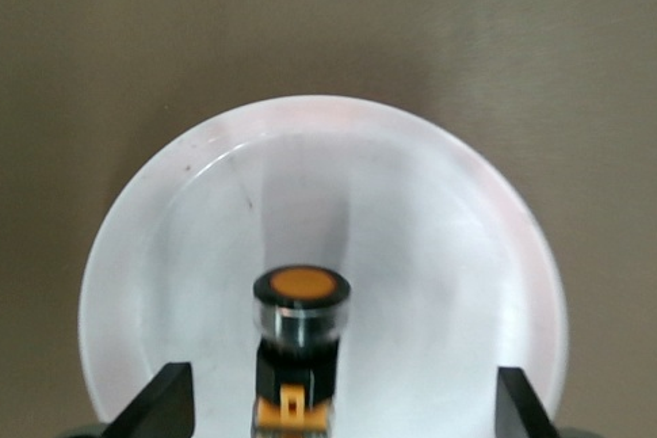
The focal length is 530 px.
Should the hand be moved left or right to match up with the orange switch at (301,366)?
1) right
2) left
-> 2
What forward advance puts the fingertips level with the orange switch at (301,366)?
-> 0.011 metres
